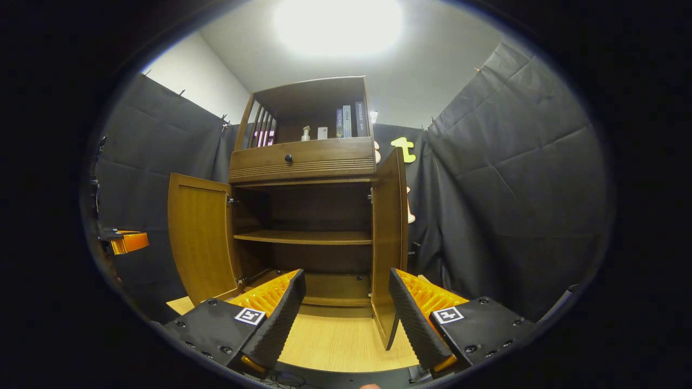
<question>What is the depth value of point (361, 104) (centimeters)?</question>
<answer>72.3 cm</answer>
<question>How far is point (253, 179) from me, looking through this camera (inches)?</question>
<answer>21.8 in</answer>
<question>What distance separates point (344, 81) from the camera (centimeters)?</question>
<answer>63.6 cm</answer>
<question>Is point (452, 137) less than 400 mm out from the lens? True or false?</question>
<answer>False</answer>
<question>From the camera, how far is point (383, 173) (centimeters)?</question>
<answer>37.4 cm</answer>
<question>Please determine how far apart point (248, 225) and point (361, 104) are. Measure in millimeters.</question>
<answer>831 mm</answer>
